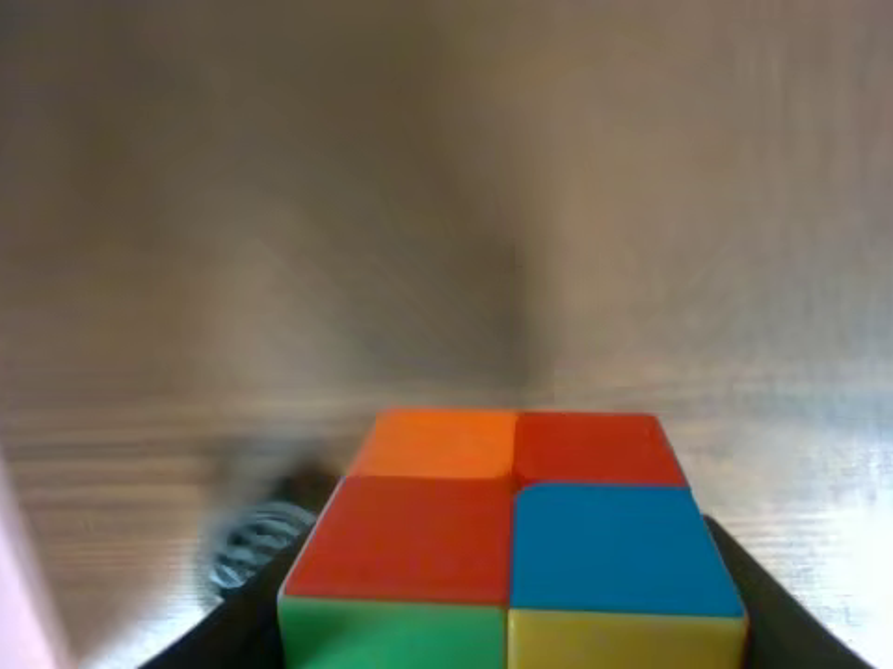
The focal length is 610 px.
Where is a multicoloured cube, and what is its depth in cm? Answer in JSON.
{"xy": [508, 550], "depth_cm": 7.1}
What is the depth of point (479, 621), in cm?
6.4
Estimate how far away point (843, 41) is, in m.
0.13
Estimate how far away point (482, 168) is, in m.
0.16
